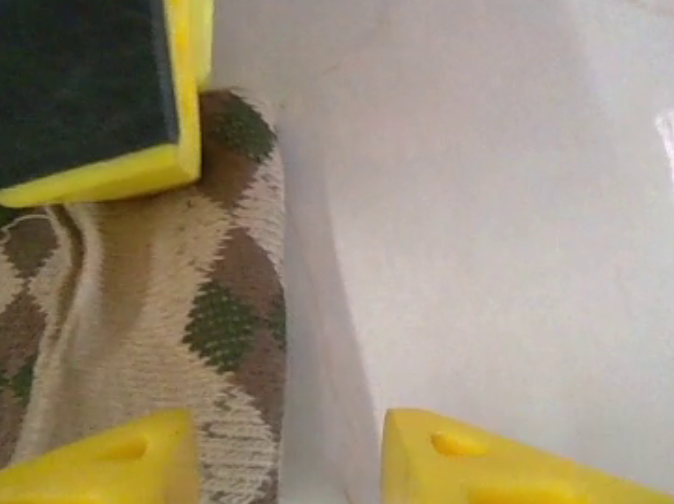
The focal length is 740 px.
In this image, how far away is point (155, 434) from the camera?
0.277 ft

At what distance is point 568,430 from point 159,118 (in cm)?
8.7

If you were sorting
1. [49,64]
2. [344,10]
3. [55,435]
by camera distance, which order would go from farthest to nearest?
[344,10] > [55,435] > [49,64]

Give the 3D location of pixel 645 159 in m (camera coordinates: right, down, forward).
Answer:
(0.059, -0.018, 0.145)

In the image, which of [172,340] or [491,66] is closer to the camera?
[172,340]

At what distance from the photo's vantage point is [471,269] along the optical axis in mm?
144

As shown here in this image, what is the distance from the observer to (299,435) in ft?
0.459

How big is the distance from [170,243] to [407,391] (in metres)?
0.051

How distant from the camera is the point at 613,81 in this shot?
0.151m

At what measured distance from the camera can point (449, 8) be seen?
0.534 feet

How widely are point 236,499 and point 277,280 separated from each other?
0.036 meters

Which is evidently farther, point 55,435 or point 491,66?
point 491,66

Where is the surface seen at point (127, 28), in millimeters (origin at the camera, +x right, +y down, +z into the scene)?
(-28, -30, 94)

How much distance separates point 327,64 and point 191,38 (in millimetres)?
47

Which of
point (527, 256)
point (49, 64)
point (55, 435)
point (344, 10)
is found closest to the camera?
point (49, 64)

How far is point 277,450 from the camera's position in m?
0.118

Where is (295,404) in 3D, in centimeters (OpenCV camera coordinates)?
(-0.8, 2.8, 14.2)

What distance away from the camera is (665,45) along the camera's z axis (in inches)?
5.98

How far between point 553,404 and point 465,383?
15 millimetres

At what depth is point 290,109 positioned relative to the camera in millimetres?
161

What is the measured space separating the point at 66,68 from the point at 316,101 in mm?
71

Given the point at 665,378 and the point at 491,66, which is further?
the point at 491,66

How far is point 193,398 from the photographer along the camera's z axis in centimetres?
12.0
